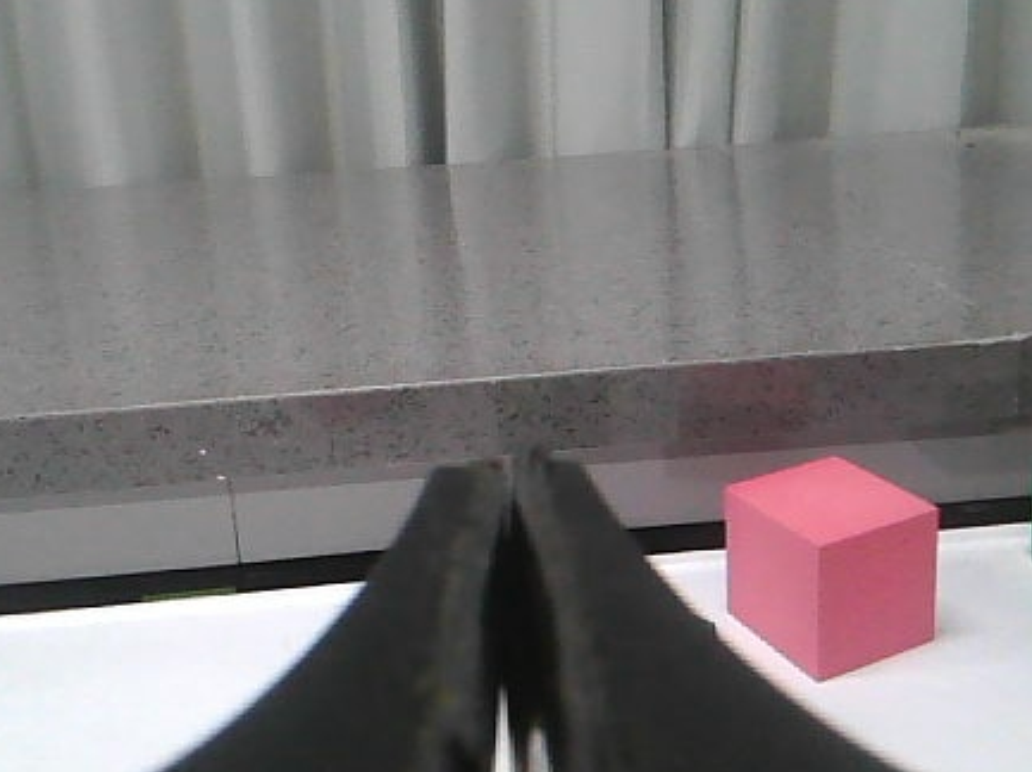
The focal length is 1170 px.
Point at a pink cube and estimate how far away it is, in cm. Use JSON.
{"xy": [828, 542], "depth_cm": 44.5}
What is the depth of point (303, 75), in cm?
115.1
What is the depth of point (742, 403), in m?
0.541
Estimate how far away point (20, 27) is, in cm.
112.8
